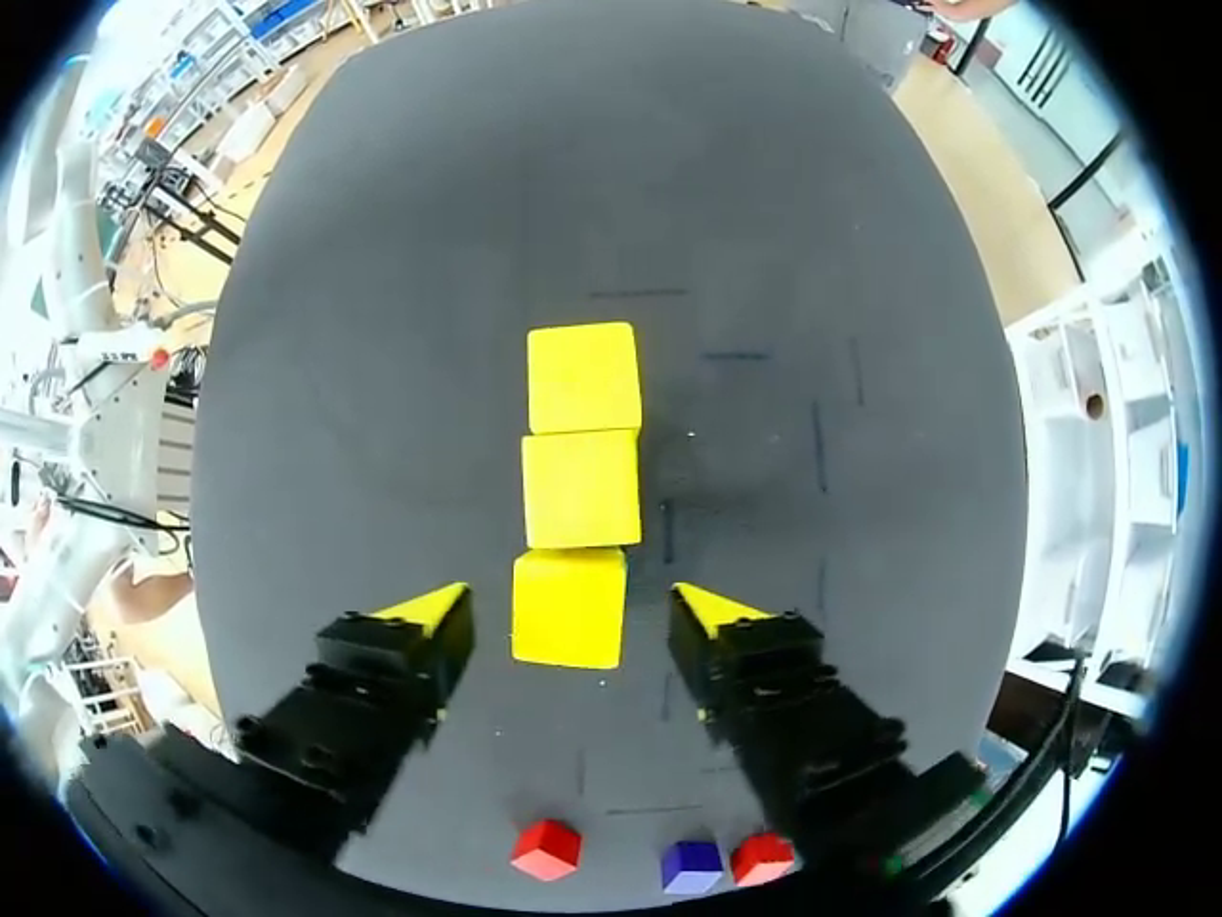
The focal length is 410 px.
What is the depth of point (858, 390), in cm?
18.4
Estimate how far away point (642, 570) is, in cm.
18.4
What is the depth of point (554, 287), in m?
0.206
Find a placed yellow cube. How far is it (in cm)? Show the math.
Location: (579, 476)
Edge pixels: (578, 433), (584, 546)
Span in pixels = √((584 - 578)² + (546 - 433)²) = 113 px
True span ≈ 2.9 cm
Depth = focal length · true span / span in pixels = 410 · 2.9 / 113 = 10.5 cm
